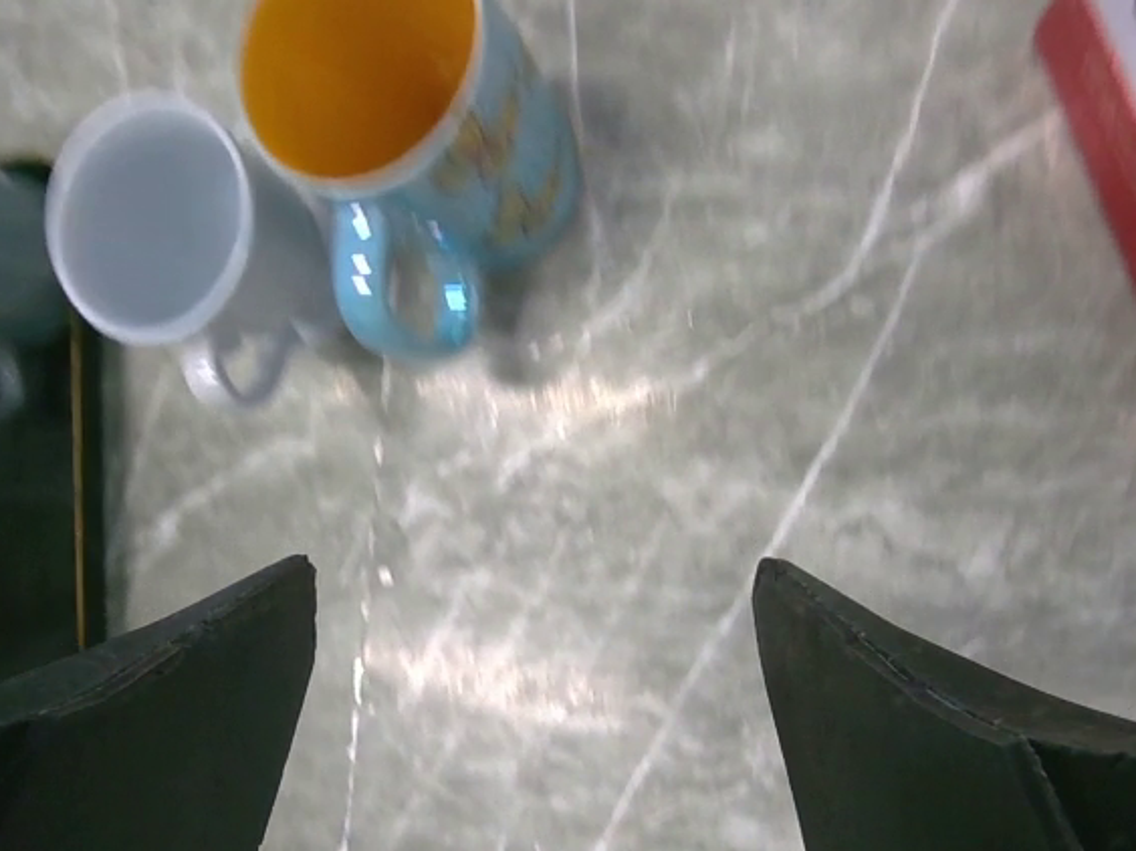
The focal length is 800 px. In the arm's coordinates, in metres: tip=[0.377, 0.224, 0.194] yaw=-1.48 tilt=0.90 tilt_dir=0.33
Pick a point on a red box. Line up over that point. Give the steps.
Red box: at (1122, 162)
Where the gripper would land: (684, 522)
Gap right in the picture ~ 0.149 m
Gap up in the picture ~ 0.122 m
Picture right, in the arm's axes = (cos(yaw), sin(yaw)) = (cos(-1.48), sin(-1.48)) = (0.091, -0.996)
Picture up, in the arm's axes = (-sin(yaw), cos(yaw)) = (0.996, 0.091)
Move = gap right * picture right + gap up * picture up = 0.149 * (0.091, -0.996) + 0.122 * (0.996, 0.091) = (0.135, -0.137) m
New position = tip + move = (0.377, 0.224) + (0.135, -0.137) = (0.512, 0.087) m
Length of the move = sqrt(0.135**2 + (-0.137)**2) = 0.192 m
Lined up already (within 0.02 m)? 0.192 >= 0.02, so no
